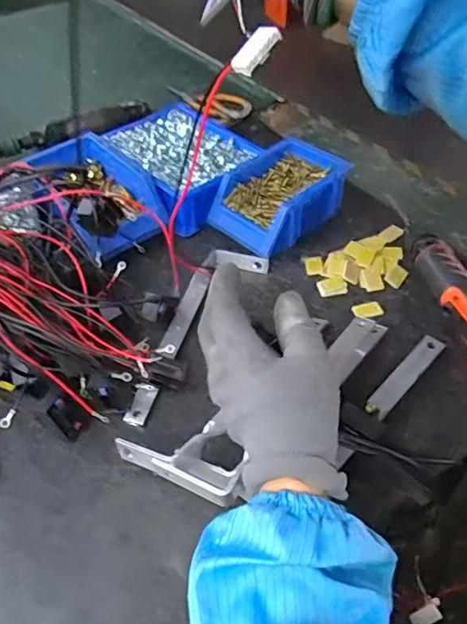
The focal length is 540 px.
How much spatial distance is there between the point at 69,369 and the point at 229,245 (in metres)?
0.273

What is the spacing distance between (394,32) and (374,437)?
12.08 inches

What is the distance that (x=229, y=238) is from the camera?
68.4cm

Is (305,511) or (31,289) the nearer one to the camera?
(305,511)

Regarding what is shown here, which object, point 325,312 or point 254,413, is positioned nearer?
point 254,413

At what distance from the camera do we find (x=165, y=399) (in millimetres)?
527

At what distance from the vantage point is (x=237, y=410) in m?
0.328

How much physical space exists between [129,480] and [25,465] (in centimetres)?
9.9

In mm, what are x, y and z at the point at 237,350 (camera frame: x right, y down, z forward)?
(3, 24, 333)

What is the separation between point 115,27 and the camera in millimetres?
1236

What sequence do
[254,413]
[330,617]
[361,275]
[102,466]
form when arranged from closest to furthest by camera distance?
[330,617]
[254,413]
[102,466]
[361,275]

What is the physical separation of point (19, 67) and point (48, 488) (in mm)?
961

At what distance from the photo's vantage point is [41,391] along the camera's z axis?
516 mm

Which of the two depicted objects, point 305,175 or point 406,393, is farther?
point 305,175

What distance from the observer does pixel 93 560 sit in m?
0.413

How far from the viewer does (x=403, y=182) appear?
2.090 meters

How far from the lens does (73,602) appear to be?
0.390 m

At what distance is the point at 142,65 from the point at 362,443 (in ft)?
3.171

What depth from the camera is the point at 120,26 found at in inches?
48.51

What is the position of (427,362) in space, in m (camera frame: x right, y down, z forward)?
(0.187, 0.049, 0.531)

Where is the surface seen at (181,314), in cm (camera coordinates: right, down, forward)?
(-5.8, 0.3, 60.4)

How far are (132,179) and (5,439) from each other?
0.376 metres

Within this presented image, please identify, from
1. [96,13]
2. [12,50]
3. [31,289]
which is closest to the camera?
[31,289]
